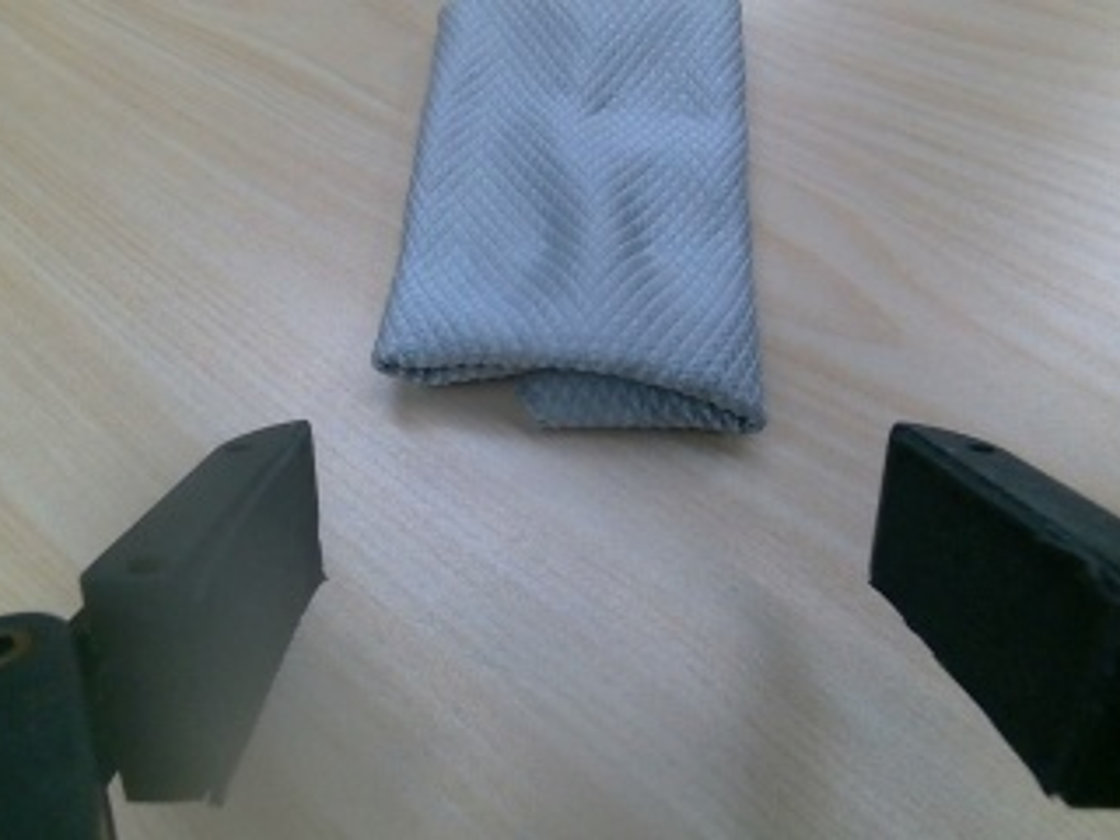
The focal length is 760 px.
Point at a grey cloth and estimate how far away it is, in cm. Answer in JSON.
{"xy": [572, 278], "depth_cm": 14.1}
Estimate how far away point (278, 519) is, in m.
0.08
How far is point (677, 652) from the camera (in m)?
0.12
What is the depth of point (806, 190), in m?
0.18
